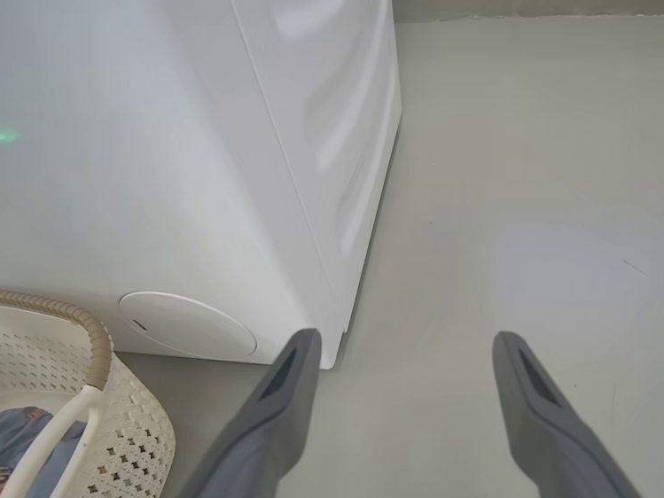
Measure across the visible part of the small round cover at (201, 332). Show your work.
Physical span ≈ 10.4 cm
Edges: (118, 304), (255, 350)
Span in pixels = √((255 - 118)² + (350 - 304)²) = 145 px
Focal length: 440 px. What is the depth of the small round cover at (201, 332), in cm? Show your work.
Distance from the camera = focal length · physical span / span in pixels = 440 · 10.4 / 145 = 31.6 cm
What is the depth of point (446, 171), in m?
0.55
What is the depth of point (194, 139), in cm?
19.1
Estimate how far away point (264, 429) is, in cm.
7.7
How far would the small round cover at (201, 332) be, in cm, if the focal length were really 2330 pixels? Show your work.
Distance from the camera = focal length · physical span / span in pixels = 2330 · 10.4 / 145 = 167.1 cm
